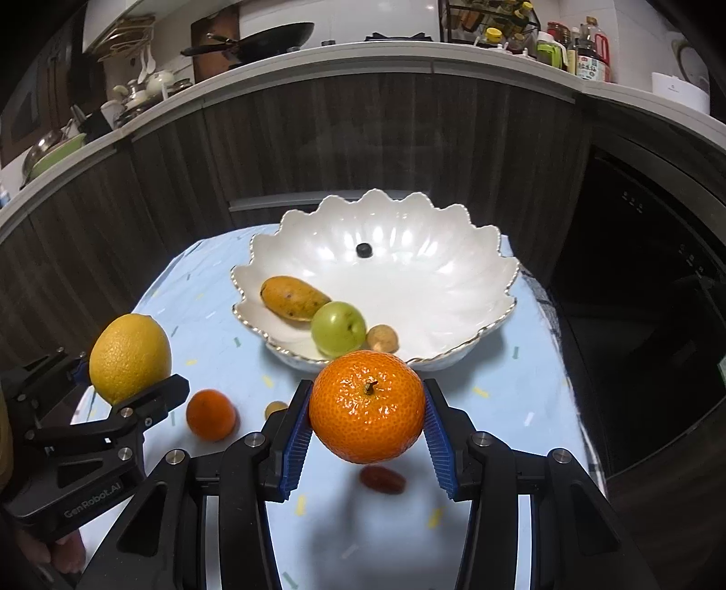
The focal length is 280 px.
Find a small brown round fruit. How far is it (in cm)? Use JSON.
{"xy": [381, 336], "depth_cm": 23.9}
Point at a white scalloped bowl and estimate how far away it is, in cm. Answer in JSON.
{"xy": [437, 279], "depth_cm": 32.1}
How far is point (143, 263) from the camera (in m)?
0.755
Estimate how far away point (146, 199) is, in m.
0.699
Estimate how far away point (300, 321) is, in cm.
27.8
